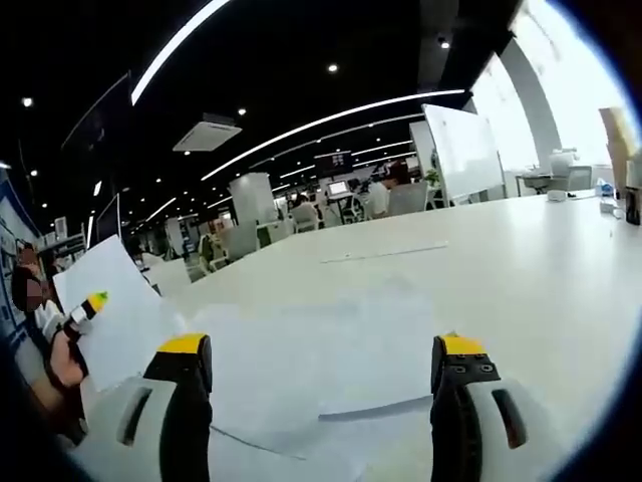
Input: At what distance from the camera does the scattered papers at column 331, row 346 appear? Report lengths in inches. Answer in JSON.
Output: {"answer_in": 7.9}
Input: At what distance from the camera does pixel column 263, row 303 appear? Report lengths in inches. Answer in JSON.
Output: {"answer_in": 13.9}
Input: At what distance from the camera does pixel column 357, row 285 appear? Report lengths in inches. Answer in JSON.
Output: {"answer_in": 13.3}
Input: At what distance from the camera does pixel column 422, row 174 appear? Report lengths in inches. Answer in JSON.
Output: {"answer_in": 199.0}
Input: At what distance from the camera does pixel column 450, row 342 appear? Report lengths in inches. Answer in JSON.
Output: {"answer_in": 3.3}
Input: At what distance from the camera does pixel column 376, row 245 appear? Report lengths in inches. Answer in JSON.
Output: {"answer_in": 21.6}
